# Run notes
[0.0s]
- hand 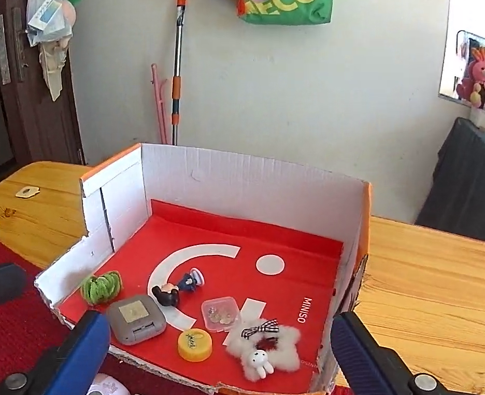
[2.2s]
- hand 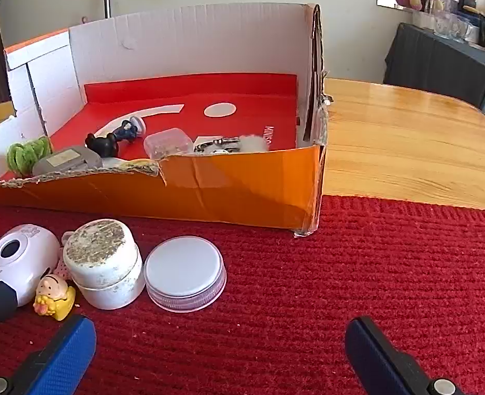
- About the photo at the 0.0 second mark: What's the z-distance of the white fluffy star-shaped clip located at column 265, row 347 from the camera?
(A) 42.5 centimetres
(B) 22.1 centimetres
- (B)
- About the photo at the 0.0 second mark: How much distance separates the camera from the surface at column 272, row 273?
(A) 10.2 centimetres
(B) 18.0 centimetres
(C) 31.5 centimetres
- (C)
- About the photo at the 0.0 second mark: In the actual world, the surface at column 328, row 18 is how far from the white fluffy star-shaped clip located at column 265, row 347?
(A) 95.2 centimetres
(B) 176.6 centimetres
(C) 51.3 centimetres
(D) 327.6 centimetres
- (A)
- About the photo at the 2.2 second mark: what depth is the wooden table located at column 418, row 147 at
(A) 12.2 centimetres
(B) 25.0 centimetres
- (B)
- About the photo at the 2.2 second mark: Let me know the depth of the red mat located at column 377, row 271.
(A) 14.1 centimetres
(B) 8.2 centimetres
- (A)
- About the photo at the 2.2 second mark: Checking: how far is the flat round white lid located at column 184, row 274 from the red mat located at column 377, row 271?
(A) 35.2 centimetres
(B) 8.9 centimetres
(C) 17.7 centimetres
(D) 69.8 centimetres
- (B)
